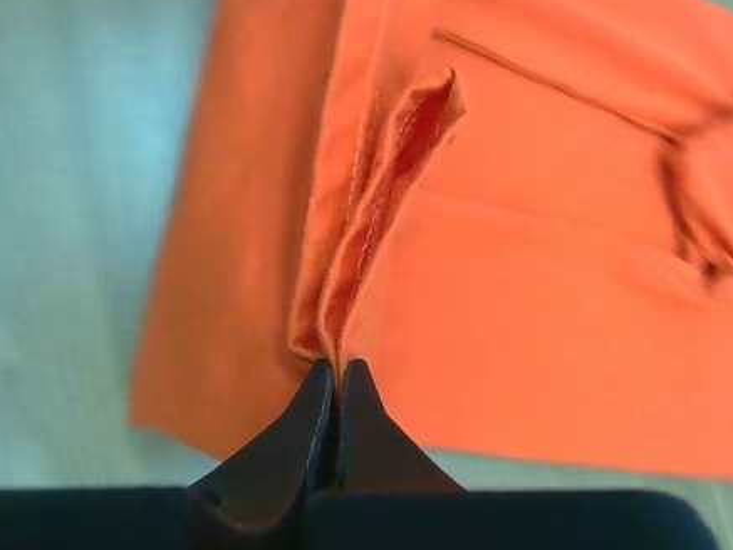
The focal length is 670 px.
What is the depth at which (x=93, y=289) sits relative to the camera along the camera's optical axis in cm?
22.6

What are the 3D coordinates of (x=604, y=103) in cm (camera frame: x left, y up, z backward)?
(-11.1, 8.0, -31.0)

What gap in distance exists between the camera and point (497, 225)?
0.923 feet

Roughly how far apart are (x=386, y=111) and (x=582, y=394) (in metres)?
0.156

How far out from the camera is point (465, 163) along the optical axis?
0.281 meters

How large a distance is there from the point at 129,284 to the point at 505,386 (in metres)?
0.155

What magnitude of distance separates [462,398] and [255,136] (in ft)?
0.430

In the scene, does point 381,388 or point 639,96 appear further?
point 639,96

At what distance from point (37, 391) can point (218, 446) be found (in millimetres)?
64

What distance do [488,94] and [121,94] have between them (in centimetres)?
15.0

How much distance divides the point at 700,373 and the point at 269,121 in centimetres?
24.1

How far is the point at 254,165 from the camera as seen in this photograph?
8.99 inches

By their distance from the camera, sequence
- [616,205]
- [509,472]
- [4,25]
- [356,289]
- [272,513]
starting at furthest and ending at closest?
[616,205], [509,472], [4,25], [356,289], [272,513]

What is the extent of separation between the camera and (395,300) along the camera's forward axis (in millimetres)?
262

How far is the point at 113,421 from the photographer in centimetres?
22.6

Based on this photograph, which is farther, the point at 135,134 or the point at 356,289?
the point at 135,134

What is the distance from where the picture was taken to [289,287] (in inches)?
8.55

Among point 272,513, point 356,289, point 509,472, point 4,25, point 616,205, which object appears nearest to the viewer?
point 272,513

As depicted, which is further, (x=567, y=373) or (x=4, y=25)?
(x=567, y=373)

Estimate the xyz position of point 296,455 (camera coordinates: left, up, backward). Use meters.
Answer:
(0.010, -0.025, -0.092)

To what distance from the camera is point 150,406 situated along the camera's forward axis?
21.9 cm

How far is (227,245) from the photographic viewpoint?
0.224m

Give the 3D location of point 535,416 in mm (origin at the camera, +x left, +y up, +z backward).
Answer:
(-73, -61, -284)
